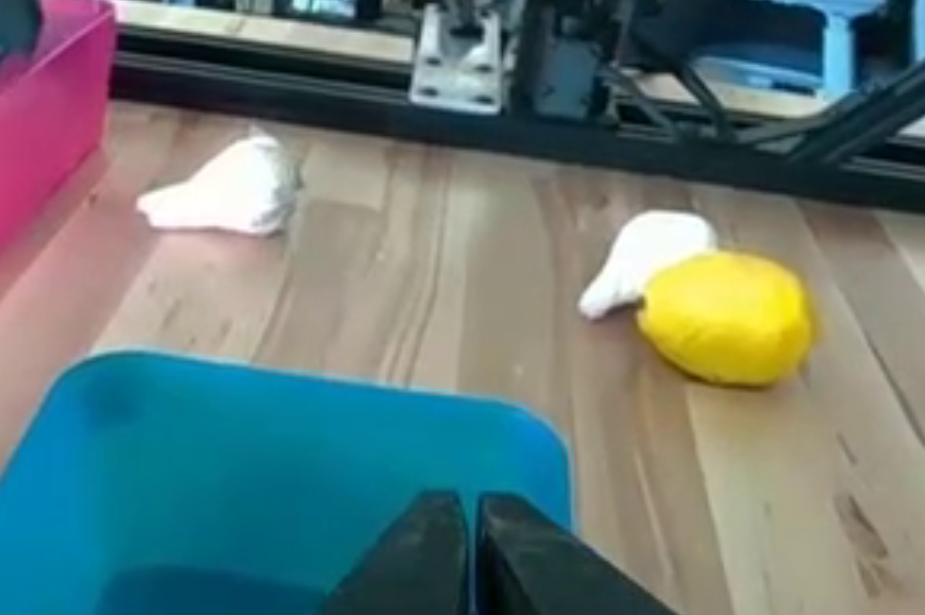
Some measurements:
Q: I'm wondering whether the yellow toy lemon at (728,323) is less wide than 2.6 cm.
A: no
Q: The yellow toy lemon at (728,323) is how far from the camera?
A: 38.6 cm
